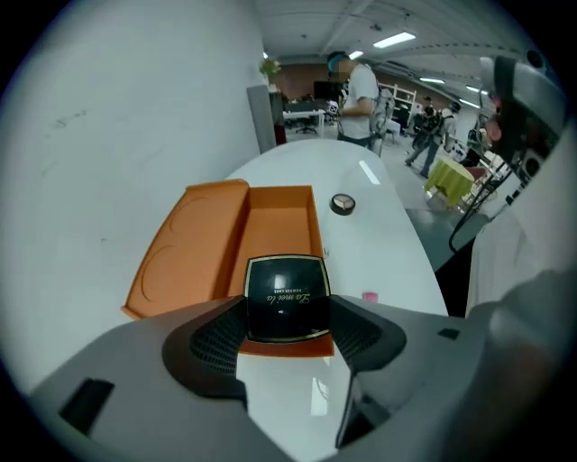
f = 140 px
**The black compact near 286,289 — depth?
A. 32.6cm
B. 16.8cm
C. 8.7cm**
C

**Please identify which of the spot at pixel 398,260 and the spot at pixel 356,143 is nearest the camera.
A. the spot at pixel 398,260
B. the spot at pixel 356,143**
A

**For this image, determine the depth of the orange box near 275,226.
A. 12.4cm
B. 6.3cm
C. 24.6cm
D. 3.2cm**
C

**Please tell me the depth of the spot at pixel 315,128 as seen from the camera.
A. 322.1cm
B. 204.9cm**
A

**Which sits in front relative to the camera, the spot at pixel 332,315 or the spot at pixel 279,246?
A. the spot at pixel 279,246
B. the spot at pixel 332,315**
B

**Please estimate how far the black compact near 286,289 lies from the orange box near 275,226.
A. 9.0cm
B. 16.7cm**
B

